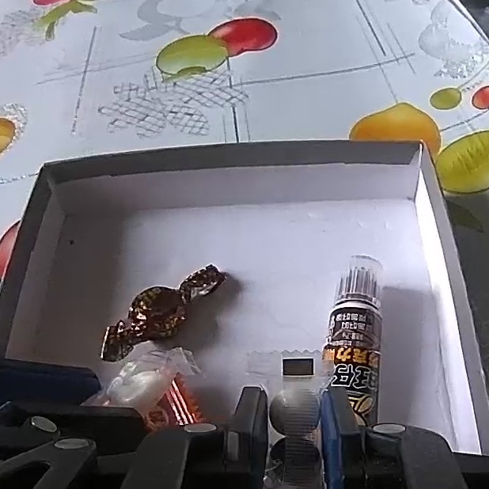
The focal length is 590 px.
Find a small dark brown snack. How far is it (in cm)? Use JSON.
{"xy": [154, 316], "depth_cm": 24.7}
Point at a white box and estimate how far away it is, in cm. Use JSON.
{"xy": [282, 216], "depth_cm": 29.5}
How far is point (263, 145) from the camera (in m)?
0.28
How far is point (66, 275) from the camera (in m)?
0.28
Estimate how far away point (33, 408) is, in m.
0.14
